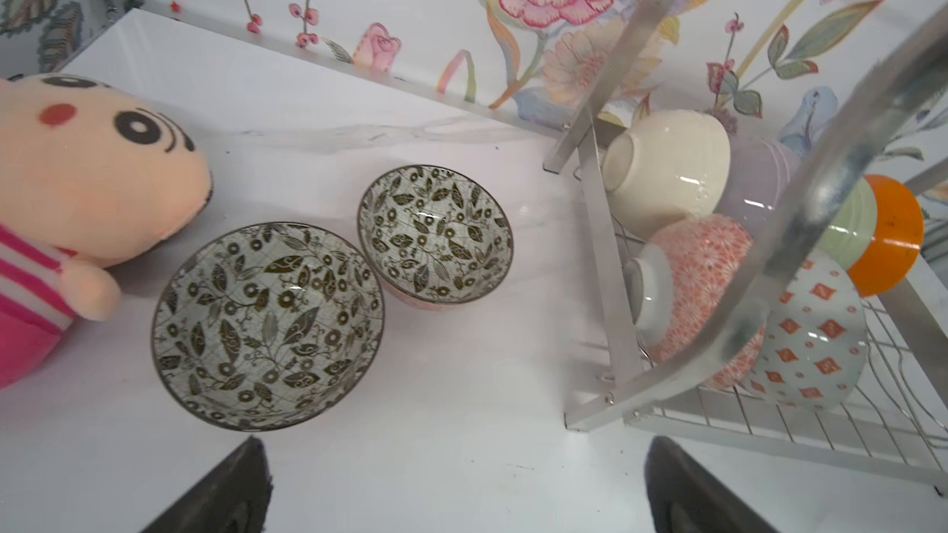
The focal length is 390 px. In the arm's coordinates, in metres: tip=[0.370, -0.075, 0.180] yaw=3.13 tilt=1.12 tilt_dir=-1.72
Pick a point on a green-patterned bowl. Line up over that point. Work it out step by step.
Green-patterned bowl: at (267, 328)
Going straight down, the gripper lands at: (373, 514)
Error right in the picture ≈ -0.082 m
Error up in the picture ≈ 0.095 m
Picture right, in the arm's axes = (cos(yaw), sin(yaw)) = (cos(3.13), sin(3.13)) = (-1.000, 0.012)
Picture up, in the arm's axes = (-sin(yaw), cos(yaw)) = (-0.012, -1.000)
Move = error right × picture right + error up × picture up = -0.082 × (-1.000, 0.012) + 0.095 × (-0.012, -1.000) = (0.081, -0.096) m
Target = tip + move = (0.370, -0.075) + (0.081, -0.096) = (0.451, -0.171) m
Length of the move = √(0.081² + (-0.096)²) = 0.126 m
Lined up before the move (within 0.02 m)? 0.126 ≥ 0.02, so no
